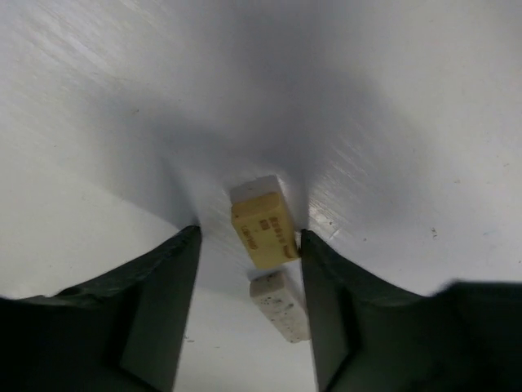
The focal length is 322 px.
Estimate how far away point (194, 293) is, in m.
0.18
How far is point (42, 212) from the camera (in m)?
0.14
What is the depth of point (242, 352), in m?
0.22
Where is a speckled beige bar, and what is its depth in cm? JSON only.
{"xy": [281, 306], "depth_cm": 17.1}
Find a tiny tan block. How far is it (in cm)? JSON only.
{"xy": [262, 228], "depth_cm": 13.6}
